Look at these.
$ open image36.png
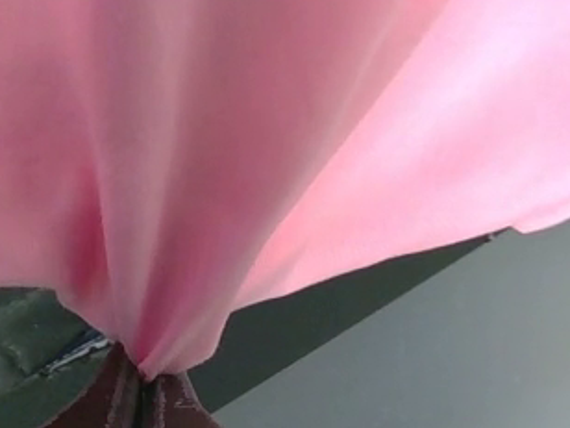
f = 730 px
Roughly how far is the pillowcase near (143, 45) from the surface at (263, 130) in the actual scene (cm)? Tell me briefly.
Approximately 2.9cm.
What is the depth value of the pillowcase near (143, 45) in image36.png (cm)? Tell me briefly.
The pillowcase near (143, 45) in image36.png sits about 13.6cm away.
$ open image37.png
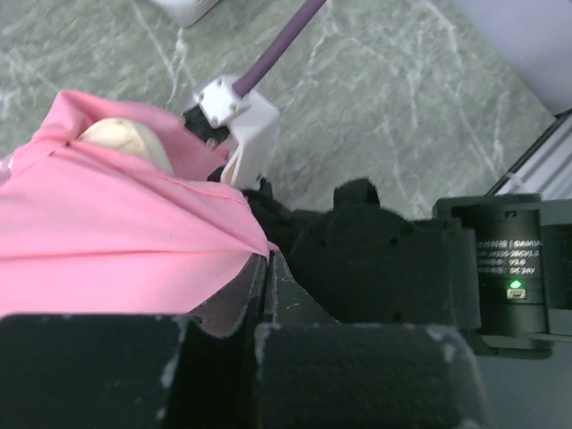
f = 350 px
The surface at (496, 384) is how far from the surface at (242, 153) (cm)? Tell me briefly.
Straight line: 48.7cm.
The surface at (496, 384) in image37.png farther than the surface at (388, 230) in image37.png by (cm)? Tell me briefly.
The surface at (496, 384) in image37.png sits 33.8cm further back.
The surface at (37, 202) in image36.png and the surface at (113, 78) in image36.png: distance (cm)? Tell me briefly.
Somewhere around 3.1cm.
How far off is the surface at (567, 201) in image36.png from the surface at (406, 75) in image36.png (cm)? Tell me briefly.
Estimated: 7.3cm.
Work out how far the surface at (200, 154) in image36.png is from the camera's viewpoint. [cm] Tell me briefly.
Roughly 14.3cm from the viewpoint.
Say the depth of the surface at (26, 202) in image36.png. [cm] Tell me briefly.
Depth: 14.5cm.
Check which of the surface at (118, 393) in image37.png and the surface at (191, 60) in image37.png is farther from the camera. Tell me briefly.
The farther one is the surface at (191, 60) in image37.png.
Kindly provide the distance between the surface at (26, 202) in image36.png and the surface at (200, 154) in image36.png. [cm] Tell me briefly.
approx 3.8cm
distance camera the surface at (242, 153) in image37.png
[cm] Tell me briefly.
It's roughly 19.3cm from the lens.
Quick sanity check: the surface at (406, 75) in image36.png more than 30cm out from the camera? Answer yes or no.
No
